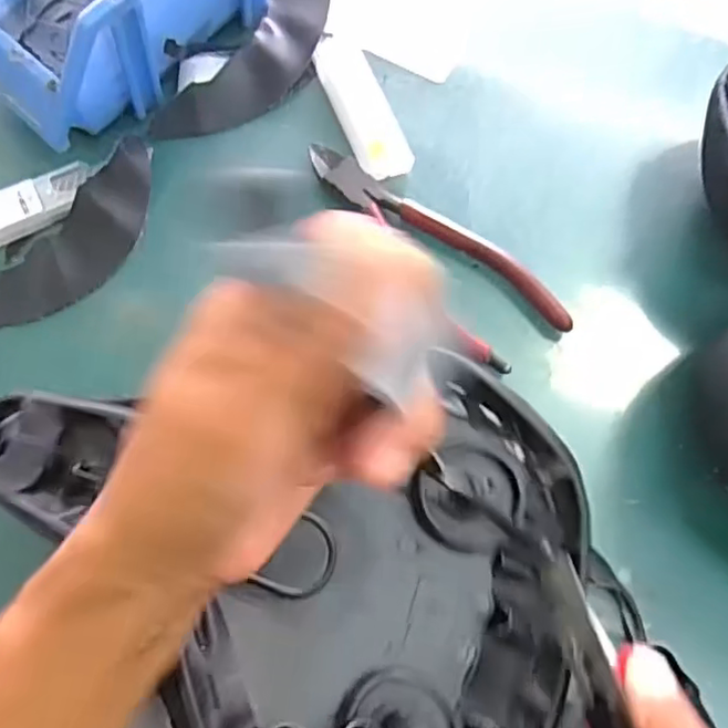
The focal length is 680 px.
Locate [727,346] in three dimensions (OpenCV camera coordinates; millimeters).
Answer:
(159, -7, 335)

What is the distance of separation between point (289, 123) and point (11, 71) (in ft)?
0.486

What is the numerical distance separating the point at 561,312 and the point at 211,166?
19.5 centimetres

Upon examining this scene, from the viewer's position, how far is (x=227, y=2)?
38.3 cm

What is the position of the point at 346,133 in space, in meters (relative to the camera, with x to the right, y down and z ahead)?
(-0.012, -0.126, 0.377)

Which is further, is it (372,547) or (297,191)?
(297,191)

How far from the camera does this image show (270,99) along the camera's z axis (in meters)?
0.381

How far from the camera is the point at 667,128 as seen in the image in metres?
0.398

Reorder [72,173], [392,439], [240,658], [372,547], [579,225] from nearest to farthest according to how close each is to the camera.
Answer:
[392,439]
[240,658]
[372,547]
[72,173]
[579,225]

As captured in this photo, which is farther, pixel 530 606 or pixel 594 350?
pixel 594 350

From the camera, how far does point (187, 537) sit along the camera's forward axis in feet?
0.569

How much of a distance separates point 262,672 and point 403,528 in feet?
0.252

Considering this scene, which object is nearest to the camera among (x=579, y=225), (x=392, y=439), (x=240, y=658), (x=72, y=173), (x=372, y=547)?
(x=392, y=439)

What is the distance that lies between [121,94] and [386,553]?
272mm

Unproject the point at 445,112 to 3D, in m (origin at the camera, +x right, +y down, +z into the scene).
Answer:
(0.043, -0.142, 0.397)

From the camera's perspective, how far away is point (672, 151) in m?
0.388

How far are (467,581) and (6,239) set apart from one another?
275 millimetres

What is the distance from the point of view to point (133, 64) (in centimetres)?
33.7

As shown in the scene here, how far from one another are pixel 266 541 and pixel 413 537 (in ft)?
0.281

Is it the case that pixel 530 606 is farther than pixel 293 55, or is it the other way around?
pixel 293 55

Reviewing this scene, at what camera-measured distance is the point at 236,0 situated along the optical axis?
384 millimetres

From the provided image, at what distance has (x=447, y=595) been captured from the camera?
271 millimetres

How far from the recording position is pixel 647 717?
0.225 m
